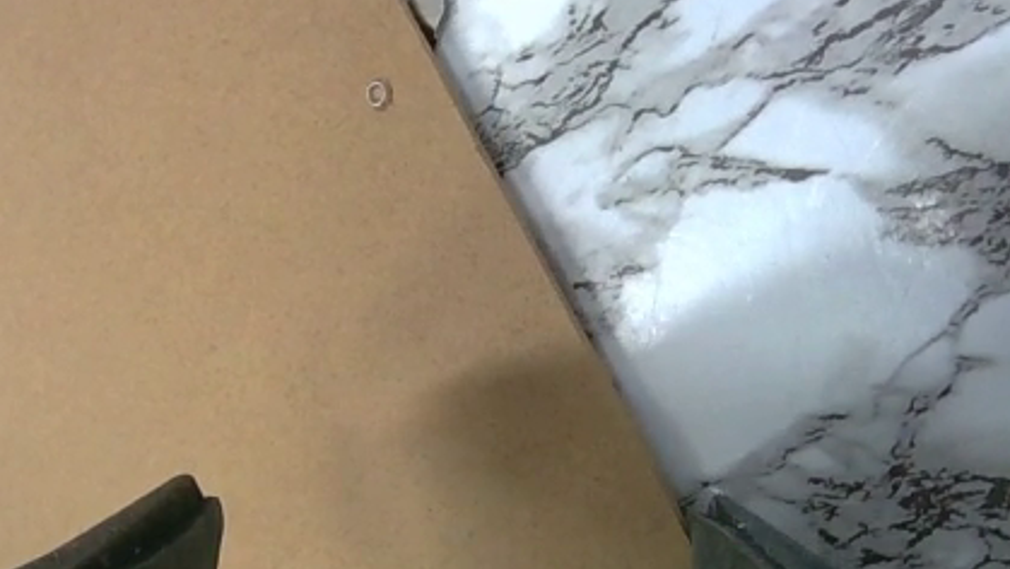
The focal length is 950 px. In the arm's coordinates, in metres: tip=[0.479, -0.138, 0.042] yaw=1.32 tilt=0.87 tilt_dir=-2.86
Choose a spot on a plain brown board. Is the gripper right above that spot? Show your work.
Plain brown board: pixel (78, 232)
Spot straight below the gripper: (522, 488)
Error right in the picture ≈ -0.115 m
Error up in the picture ≈ 0.049 m
Picture right, in the arm's axes = (cos(yaw), sin(yaw)) = (cos(1.32), sin(1.32)) = (0.248, 0.969)
Picture up, in the arm's axes = (-sin(yaw), cos(yaw)) = (-0.969, 0.248)
Move = error right × picture right + error up × picture up = -0.115 × (0.248, 0.969) + 0.049 × (-0.969, 0.248) = (-0.076, -0.099) m
New position = tip + move = (0.479, -0.138) + (-0.076, -0.099) = (0.403, -0.237) m
Distance to move = √((-0.076)² + (-0.099)²) = 0.125 m
Lined up (within 0.02 m)? 0.125 ≥ 0.02, so no
